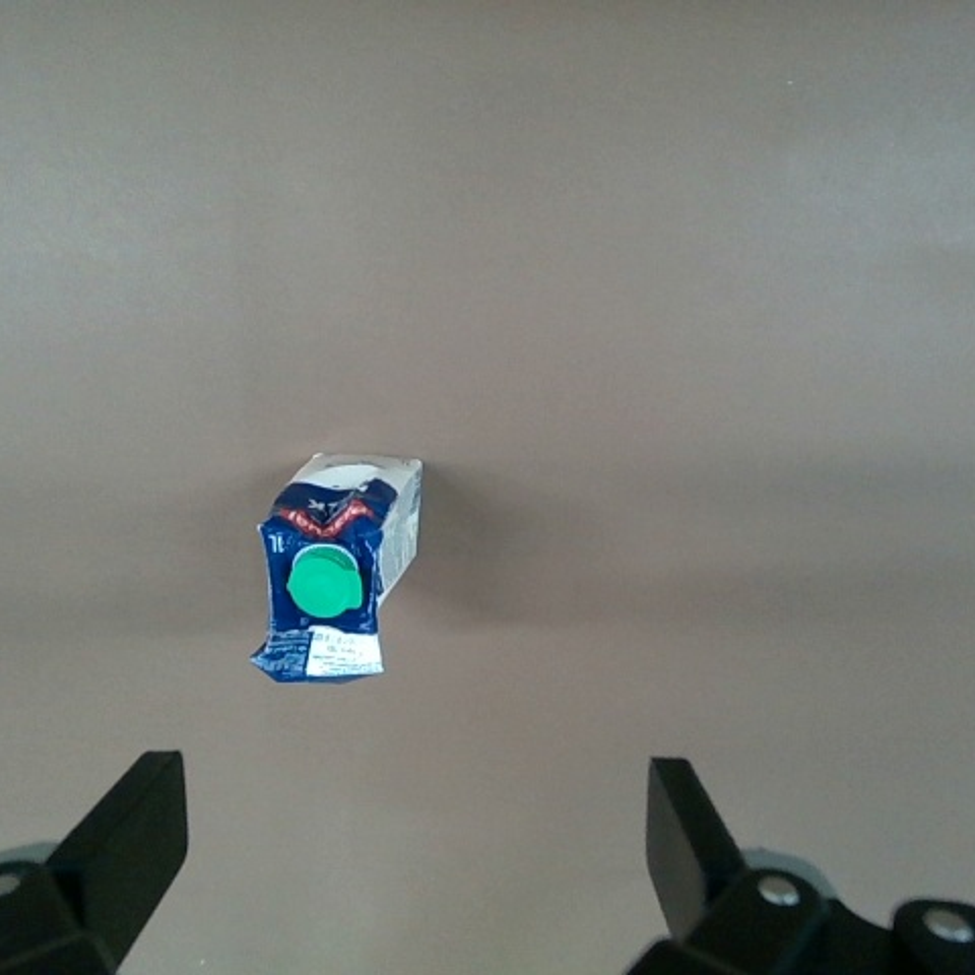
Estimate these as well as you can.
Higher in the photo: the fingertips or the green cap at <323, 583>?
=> the green cap at <323, 583>
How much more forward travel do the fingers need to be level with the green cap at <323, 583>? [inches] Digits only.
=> 7.8
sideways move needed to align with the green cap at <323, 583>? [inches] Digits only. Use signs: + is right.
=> -2.2
